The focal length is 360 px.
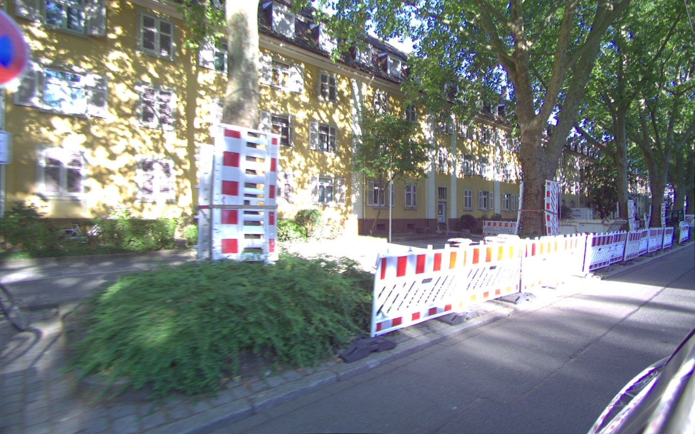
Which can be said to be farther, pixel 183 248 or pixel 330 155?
pixel 330 155

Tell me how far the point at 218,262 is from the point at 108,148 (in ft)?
39.9

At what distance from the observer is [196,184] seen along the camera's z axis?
5.34m

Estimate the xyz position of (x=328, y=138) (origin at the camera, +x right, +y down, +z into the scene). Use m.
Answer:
(-0.81, -4.13, 20.78)

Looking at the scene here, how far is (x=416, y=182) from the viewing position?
1030 inches

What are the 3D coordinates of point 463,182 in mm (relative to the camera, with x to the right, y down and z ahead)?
(10136, -2429, 30227)

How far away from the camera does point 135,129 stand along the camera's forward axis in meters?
14.6

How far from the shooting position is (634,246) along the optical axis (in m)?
12.6

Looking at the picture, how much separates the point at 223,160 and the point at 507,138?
36.2 metres

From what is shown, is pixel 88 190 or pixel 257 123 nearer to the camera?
pixel 257 123

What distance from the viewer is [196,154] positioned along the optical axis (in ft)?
17.2

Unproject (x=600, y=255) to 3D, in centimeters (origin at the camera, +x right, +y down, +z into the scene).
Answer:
(730, 118, 1019)

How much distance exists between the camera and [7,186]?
12.1 meters

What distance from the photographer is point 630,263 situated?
11.9 metres

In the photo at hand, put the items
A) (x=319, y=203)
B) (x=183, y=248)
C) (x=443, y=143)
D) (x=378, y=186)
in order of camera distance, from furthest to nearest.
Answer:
(x=443, y=143) > (x=378, y=186) > (x=319, y=203) > (x=183, y=248)

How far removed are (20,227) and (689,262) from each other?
21.0 metres

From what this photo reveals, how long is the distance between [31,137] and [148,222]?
17.5 ft

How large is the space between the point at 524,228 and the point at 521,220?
37 cm

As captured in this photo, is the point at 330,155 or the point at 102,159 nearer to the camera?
the point at 102,159

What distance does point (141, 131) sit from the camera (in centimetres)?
1468

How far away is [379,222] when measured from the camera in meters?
23.6

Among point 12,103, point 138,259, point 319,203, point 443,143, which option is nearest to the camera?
point 138,259

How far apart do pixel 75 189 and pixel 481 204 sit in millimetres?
29139
